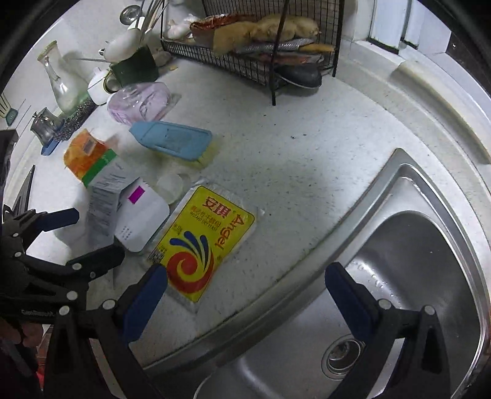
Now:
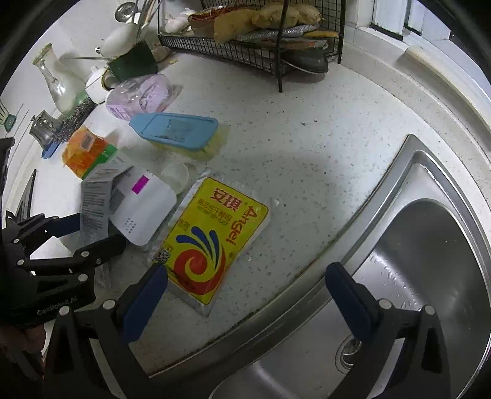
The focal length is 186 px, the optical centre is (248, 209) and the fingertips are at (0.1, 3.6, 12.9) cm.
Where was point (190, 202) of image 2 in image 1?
[184, 208]
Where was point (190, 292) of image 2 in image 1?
[181, 291]
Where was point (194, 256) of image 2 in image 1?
[186, 258]
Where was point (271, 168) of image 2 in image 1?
[259, 179]
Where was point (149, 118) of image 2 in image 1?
[148, 126]
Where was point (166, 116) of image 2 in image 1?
[164, 125]
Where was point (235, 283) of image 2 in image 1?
[222, 284]
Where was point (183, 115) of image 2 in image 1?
[180, 126]
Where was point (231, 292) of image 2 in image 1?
[218, 292]
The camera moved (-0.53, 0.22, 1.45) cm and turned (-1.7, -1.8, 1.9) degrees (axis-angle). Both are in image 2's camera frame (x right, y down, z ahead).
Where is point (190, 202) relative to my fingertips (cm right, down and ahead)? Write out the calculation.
Same point in image 1: (184, 208)
Lens distortion: small
Corrected for the turn = (184, 208) rotated by (1.7, 1.8, -1.9) degrees = (190, 205)
Parallax in y = 205 - 202 = 3 px, too small to triangulate
Depth ≈ 16.4 cm
Right of the camera ≈ -5.3 cm
Down from the camera ≈ -0.7 cm
Offset = (right, down, depth) - fingertips = (-5.3, -0.7, 16.4) - (0.1, 3.6, 12.9) = (-5.4, -4.3, 3.5) cm
Is that point where the fingertips would close? no
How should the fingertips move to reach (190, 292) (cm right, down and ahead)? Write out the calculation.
Same point in image 1: (181, 291)
Lens distortion: too large to triangulate
Depth ≈ 13.6 cm
Right of the camera ≈ -4.7 cm
Down from the camera ≈ 6.8 cm
Offset = (right, down, depth) - fingertips = (-4.7, 6.8, 13.6) - (0.1, 3.6, 12.9) = (-4.8, 3.2, 0.7) cm
Is that point where the fingertips would close? no
